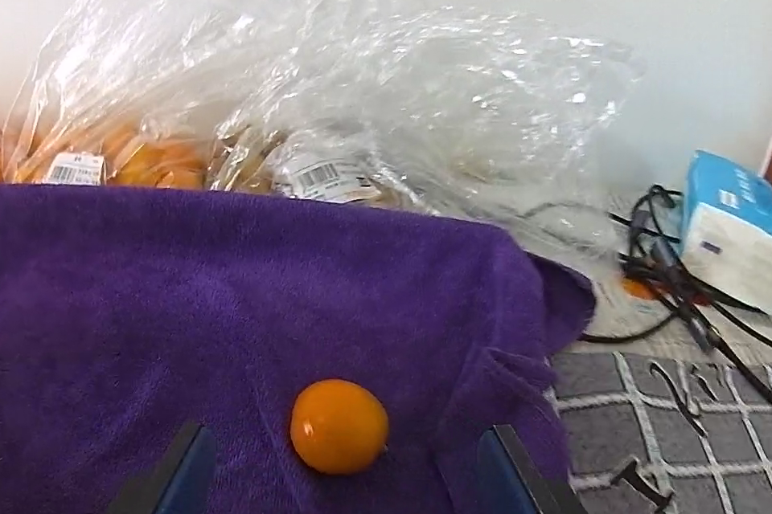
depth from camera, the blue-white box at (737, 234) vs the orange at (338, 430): farther
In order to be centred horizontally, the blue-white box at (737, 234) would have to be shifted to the left.
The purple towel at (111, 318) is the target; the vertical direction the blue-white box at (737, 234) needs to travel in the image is down.
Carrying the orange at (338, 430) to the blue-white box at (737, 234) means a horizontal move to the right in the frame.
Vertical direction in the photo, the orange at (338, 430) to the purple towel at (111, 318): up.
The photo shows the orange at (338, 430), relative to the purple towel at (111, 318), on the right.
